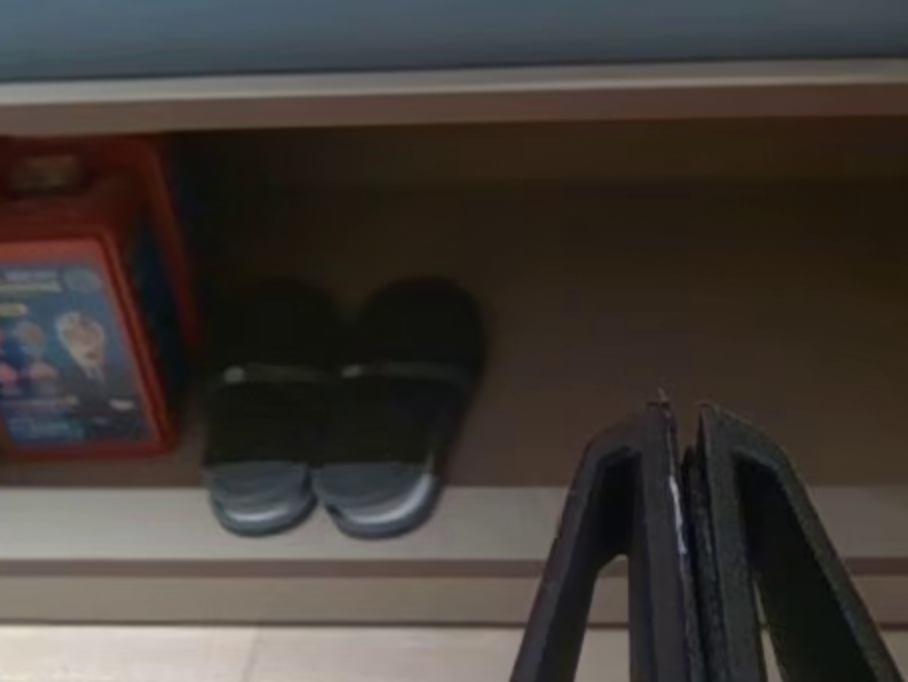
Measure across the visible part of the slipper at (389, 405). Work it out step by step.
Real size ≈ 9.7 cm
Opposite edges: (337, 393), (460, 423)
Apparent size = √((460 - 337)² + (423 - 393)²) = 127 px
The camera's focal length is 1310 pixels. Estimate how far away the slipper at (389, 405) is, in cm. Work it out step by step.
Distance = focal length × real size / apparent size = 1310 × 9.7 / 127 = 100.1 cm
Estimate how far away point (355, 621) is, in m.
0.969
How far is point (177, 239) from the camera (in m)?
1.009
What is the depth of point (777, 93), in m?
0.670
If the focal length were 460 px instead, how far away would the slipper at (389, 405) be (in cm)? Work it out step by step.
Distance = focal length × real size / apparent size = 460 × 9.7 / 127 = 35.1 cm
